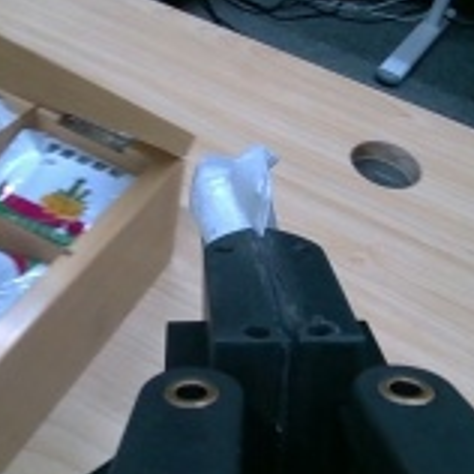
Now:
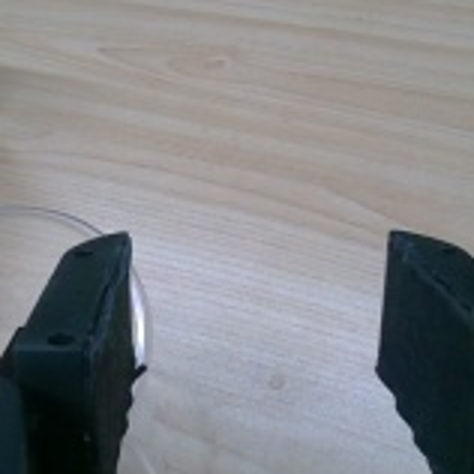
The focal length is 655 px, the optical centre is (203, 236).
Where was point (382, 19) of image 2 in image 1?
out of view
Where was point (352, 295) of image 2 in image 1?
out of view
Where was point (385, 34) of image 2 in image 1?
out of view
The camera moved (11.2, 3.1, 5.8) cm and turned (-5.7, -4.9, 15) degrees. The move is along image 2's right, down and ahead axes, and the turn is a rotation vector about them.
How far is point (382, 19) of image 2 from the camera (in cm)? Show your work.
Same point in image 1: out of view, so can't triangulate
Depth by eye ≈ 32.4 cm
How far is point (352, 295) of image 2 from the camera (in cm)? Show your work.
Same point in image 1: out of view, so can't triangulate
Depth by eye ≈ 23.0 cm
